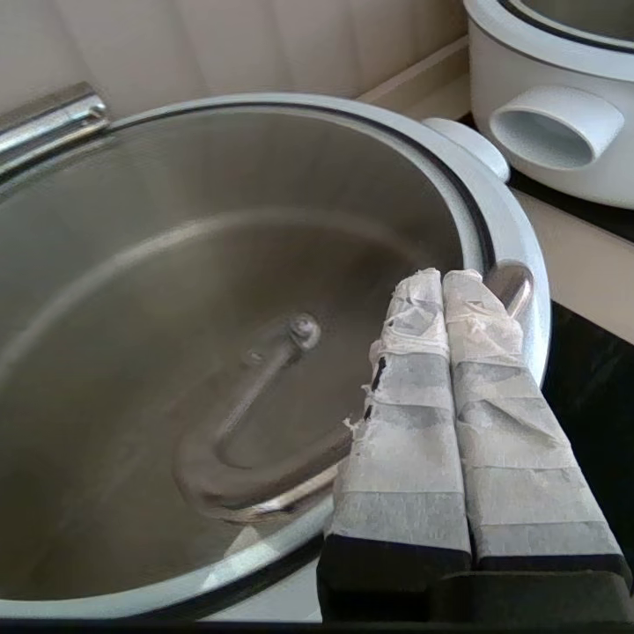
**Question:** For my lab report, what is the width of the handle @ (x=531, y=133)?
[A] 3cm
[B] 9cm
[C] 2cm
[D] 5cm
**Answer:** [D]

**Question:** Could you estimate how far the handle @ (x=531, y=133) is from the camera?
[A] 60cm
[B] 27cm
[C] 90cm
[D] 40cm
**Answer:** [D]

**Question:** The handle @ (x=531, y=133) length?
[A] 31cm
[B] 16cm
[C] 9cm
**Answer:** [C]

